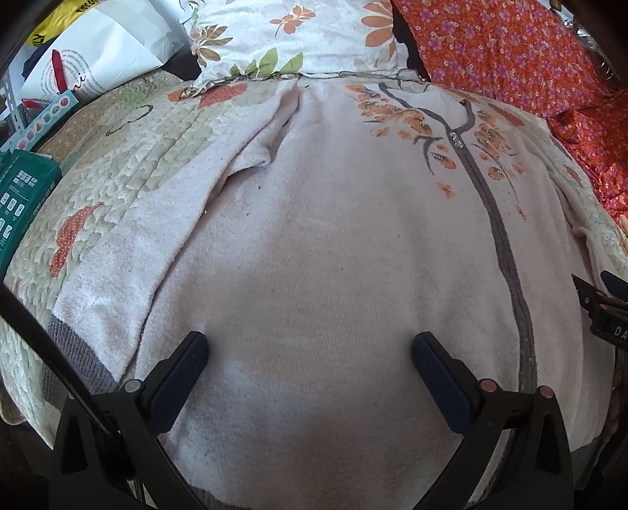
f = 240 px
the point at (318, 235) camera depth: 13.9 cm
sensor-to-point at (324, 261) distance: 13.1 cm
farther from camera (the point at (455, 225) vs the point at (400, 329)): the point at (455, 225)
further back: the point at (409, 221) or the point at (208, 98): the point at (208, 98)
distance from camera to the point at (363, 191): 16.1 cm
